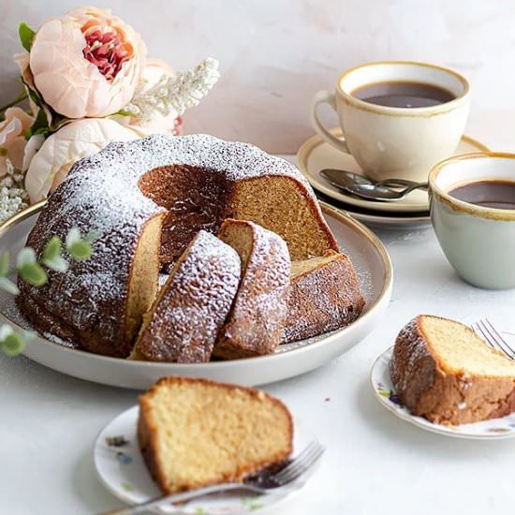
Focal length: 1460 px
Is the cup of coffee @ (397,117)'s width under 20 centimetres? Answer yes or no.
Yes

checking depth order, the saucer @ (340,159) or the cake slice @ (209,432) nearer the camera?
The cake slice

What is the maximum extent of the saucer @ (340,159)? Roughly is fine. Say it as you would aloud.
Sixteen centimetres

depth from camera for the silver spoon @ (359,179)
Roughly is fine. Say it as you would aloud.
One hundred sixteen centimetres

How big is the cake slice @ (209,432) along its longest side? Roughly is fine. Say it as you would aloud.
Nine centimetres

